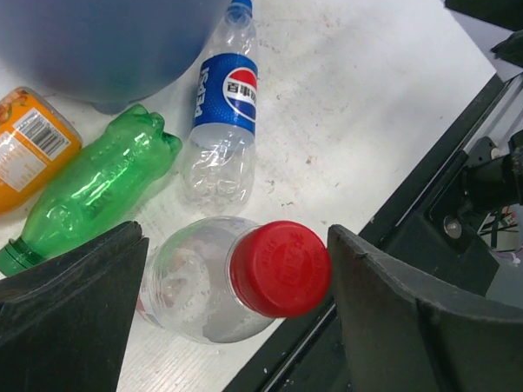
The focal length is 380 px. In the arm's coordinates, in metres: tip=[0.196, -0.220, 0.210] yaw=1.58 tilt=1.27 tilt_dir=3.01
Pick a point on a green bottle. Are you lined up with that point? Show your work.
Green bottle: pixel (98, 185)
Going straight down, the gripper lands at: (222, 237)
Offset right in the picture ≈ -0.052 m
Offset up in the picture ≈ 0.062 m
Picture right, in the arm's axes = (cos(yaw), sin(yaw)) = (cos(1.58), sin(1.58)) = (-0.009, 1.000)
Picture up, in the arm's axes = (-sin(yaw), cos(yaw)) = (-1.000, -0.009)
Move = offset right × picture right + offset up × picture up = -0.052 × (-0.009, 1.000) + 0.062 × (-1.000, -0.009) = (-0.062, -0.053) m
New position = tip + move = (0.196, -0.220) + (-0.062, -0.053) = (0.134, -0.273) m
Length of the move = √((-0.062)² + (-0.053)²) = 0.082 m
Lined up (within 0.02 m)? 0.082 ≥ 0.02, so no
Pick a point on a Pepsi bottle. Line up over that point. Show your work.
Pepsi bottle: pixel (219, 159)
Going straight down, the gripper lands at: (222, 237)
Offset right in the picture ≈ 0.044 m
Offset up in the picture ≈ 0.106 m
Picture right, in the arm's axes = (cos(yaw), sin(yaw)) = (cos(1.58), sin(1.58)) = (-0.009, 1.000)
Picture up, in the arm's axes = (-sin(yaw), cos(yaw)) = (-1.000, -0.009)
Move = offset right × picture right + offset up × picture up = 0.044 × (-0.009, 1.000) + 0.106 × (-1.000, -0.009) = (-0.106, 0.043) m
New position = tip + move = (0.196, -0.220) + (-0.106, 0.043) = (0.090, -0.177) m
Length of the move = √((-0.106)² + 0.043²) = 0.114 m
Already lined up (within 0.02 m)? 0.114 ≥ 0.02, so no
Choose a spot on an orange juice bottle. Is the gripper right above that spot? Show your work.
Orange juice bottle: pixel (22, 142)
Going straight down, the gripper lands at: (222, 237)
Offset right in the picture ≈ -0.105 m
Offset up in the picture ≈ 0.081 m
Picture right, in the arm's axes = (cos(yaw), sin(yaw)) = (cos(1.58), sin(1.58)) = (-0.009, 1.000)
Picture up, in the arm's axes = (-sin(yaw), cos(yaw)) = (-1.000, -0.009)
Move = offset right × picture right + offset up × picture up = -0.105 × (-0.009, 1.000) + 0.081 × (-1.000, -0.009) = (-0.080, -0.106) m
New position = tip + move = (0.196, -0.220) + (-0.080, -0.106) = (0.116, -0.326) m
Length of the move = √((-0.080)² + (-0.106)²) = 0.133 m
Lined up (within 0.02 m)? 0.133 ≥ 0.02, so no
